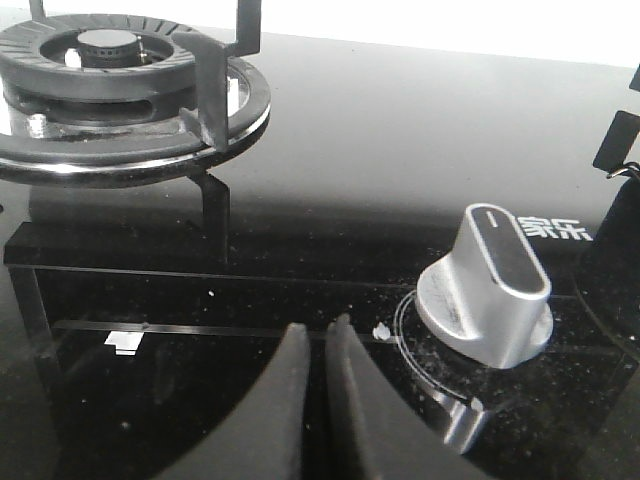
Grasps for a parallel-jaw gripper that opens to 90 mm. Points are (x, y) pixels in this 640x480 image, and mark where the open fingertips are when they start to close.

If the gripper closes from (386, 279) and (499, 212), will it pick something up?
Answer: No

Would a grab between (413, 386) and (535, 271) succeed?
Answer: Yes

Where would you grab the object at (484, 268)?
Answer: [[384, 281], [585, 357]]

